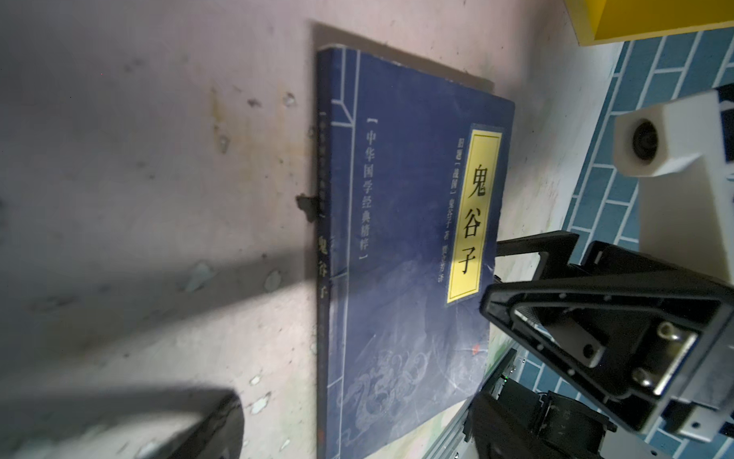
- How far from the camera would you say the spot at pixel x=534, y=179 is?
(A) 3.2in
(B) 6.1in
(C) 11.6in
(D) 21.9in
- (C) 11.6in
- How far do you reckon the spot at pixel x=409, y=129 is from the spot at pixel x=436, y=263?
(A) 2.6in
(B) 11.0in
(C) 5.3in
- (A) 2.6in
- From where this photo was taken, how far away is the spot at pixel x=529, y=34?
(A) 4.7in
(B) 7.3in
- (B) 7.3in
- Which one is closer to the lens, the spot at pixel x=464, y=421 or the spot at pixel x=409, y=129, in this image?
(A) the spot at pixel x=464, y=421
(B) the spot at pixel x=409, y=129
- (B) the spot at pixel x=409, y=129
